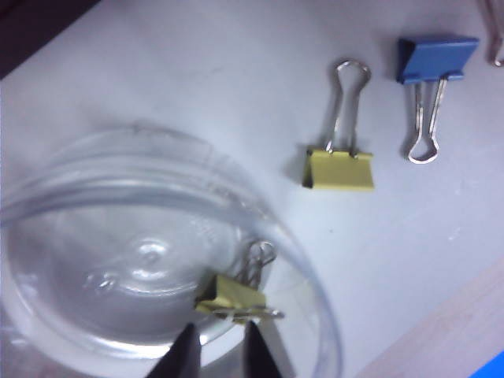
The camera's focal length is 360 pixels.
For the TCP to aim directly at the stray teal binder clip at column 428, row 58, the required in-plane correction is 6.9 centimeters right and 5.8 centimeters up.
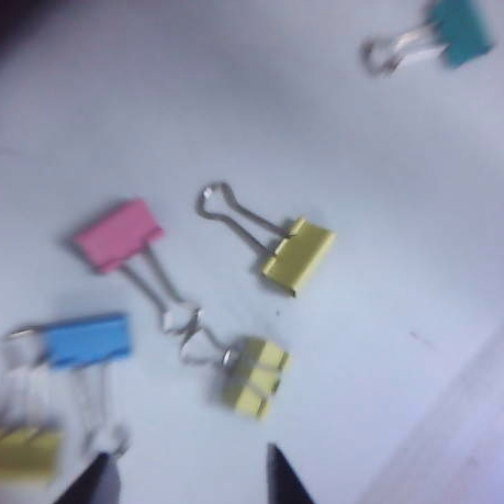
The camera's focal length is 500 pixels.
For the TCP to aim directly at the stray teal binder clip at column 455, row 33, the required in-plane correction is 9.2 centimeters right and 6.3 centimeters up.
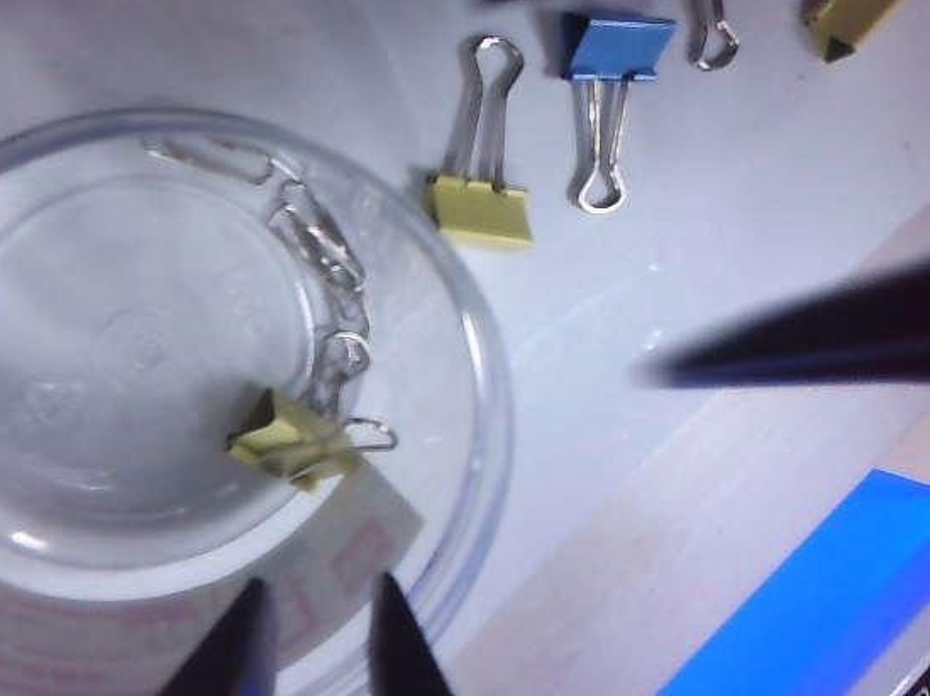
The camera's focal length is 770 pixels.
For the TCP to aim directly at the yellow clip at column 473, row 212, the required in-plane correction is 2.5 centimeters right and 0.9 centimeters up.
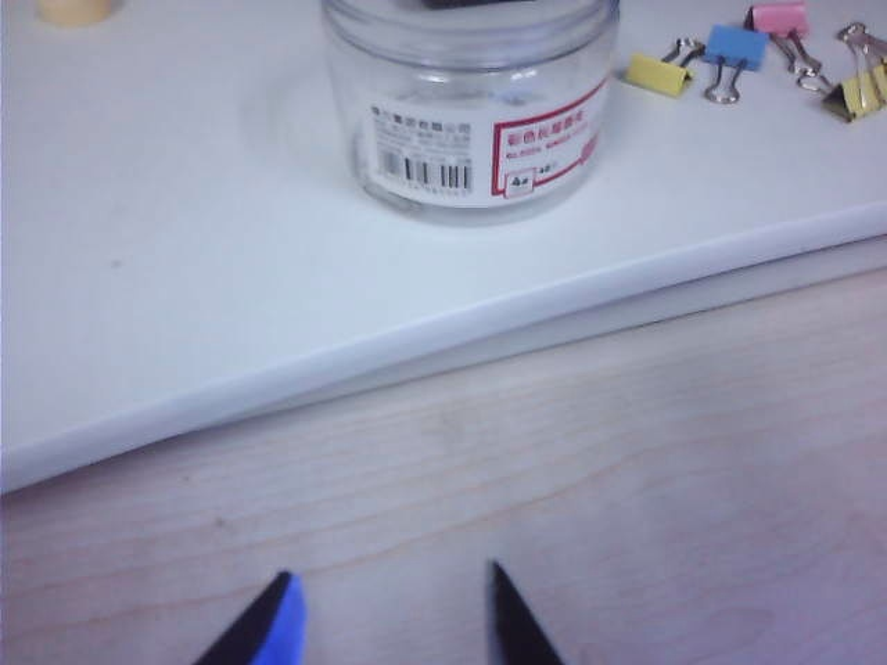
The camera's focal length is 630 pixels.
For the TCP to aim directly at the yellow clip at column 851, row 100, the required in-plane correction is 17.0 centimeters right and 3.8 centimeters up.
